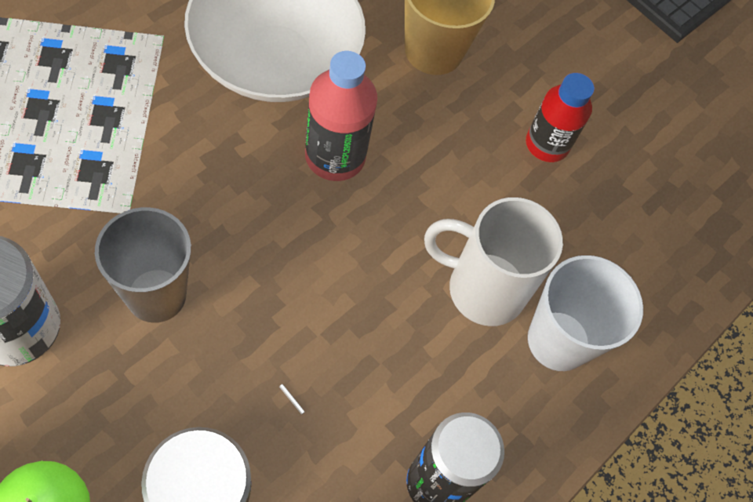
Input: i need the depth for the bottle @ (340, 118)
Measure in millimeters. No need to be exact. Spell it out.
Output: seven hundred seventy-two millimetres
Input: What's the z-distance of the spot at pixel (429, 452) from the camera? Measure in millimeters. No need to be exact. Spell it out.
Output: six hundred thirty-nine millimetres
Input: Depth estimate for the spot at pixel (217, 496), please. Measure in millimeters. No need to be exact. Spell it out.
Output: six hundred ninety millimetres
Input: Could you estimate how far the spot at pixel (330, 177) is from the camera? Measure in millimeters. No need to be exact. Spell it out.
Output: eight hundred fifty-nine millimetres
